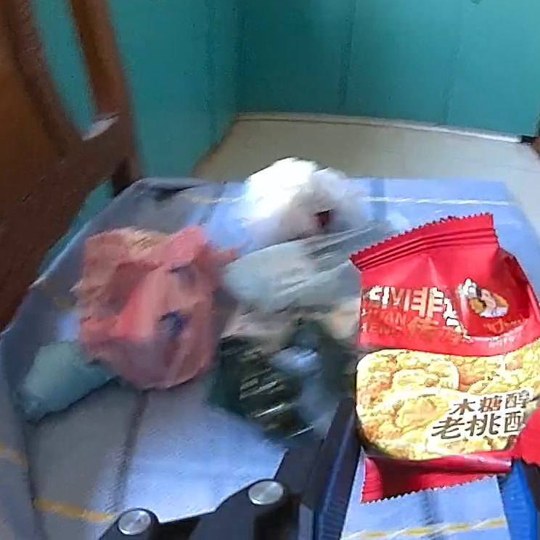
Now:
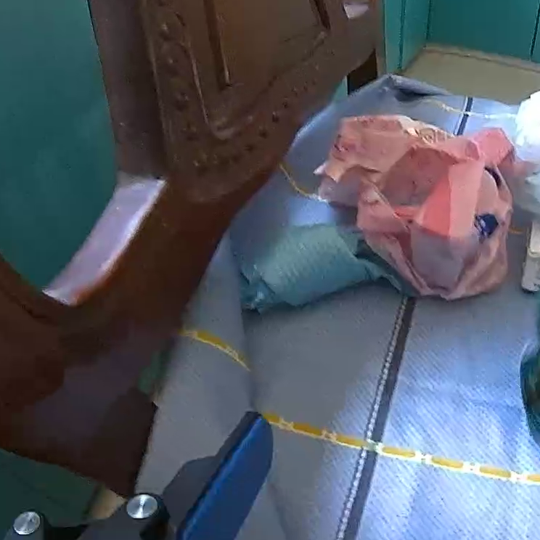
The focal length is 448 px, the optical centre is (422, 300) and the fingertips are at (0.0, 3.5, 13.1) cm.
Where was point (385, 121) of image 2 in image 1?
[113, 236]
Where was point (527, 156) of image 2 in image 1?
[235, 242]
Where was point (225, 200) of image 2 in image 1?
out of view
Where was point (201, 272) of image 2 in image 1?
out of view
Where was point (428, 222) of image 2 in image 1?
[125, 329]
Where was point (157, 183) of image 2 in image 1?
out of view
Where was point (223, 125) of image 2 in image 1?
out of view
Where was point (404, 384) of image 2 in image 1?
[140, 464]
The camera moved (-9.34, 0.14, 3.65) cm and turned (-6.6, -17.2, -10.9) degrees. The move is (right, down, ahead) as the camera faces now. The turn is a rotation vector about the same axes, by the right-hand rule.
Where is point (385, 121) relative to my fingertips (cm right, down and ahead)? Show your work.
Match in image 1: (113, 236)
Lens distortion: too large to triangulate
Estimated depth ≈ 25.6 cm
Right of the camera ≈ -2.3 cm
Down from the camera ≈ -10.8 cm
From the fingertips = (right, down, depth) − fingertips = (-2.3, -10.8, 25.6) − (0.0, 3.5, 13.1) = (-2.3, -14.3, 12.5) cm
Between the fingers? no
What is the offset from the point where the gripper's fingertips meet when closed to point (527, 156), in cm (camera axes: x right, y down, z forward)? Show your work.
Match in image 1: (235, 242)
Lens distortion: too large to triangulate
Estimated depth ≈ 31.0 cm
Right of the camera ≈ 7.7 cm
Down from the camera ≈ -10.5 cm
From the fingertips = (right, down, depth) − fingertips = (7.7, -10.5, 31.0) − (0.0, 3.5, 13.1) = (7.7, -14.0, 17.9) cm
Between the fingers? no
